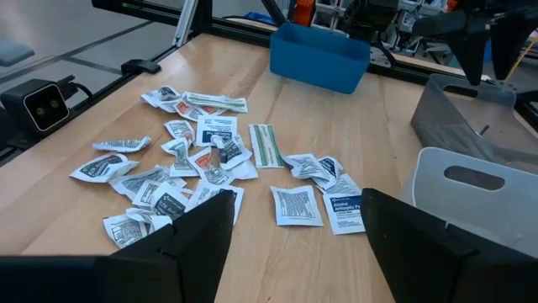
Operator: Width of the blue plastic bin at (x=318, y=58) please. (Unit: millimeters) A rough figure will do.
Robot: 175
Operator: What's farther from the viewpoint: the blue plastic bin at (x=318, y=58) or the white printed packet at (x=342, y=204)?
Robot: blue plastic bin
Operator: distance camera the green-striped strip at (x=256, y=127)
(Unit: millimeters) A rough figure will do.
Robot: 384
Operator: The blue plastic bin at (x=318, y=58) is how far from the green-striped strip at (x=256, y=127)? (Unit: millimeters) A rough figure will do.
Robot: 195
